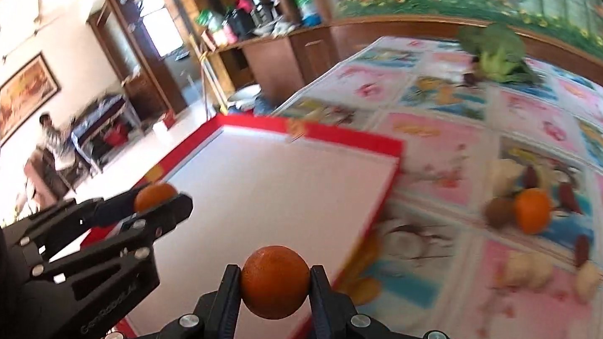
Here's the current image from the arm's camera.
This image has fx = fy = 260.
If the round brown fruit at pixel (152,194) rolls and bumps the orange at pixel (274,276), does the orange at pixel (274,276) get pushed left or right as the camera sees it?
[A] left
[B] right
B

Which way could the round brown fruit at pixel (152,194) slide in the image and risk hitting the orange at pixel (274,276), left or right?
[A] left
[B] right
B

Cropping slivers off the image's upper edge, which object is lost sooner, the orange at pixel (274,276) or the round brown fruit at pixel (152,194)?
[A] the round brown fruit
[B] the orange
A

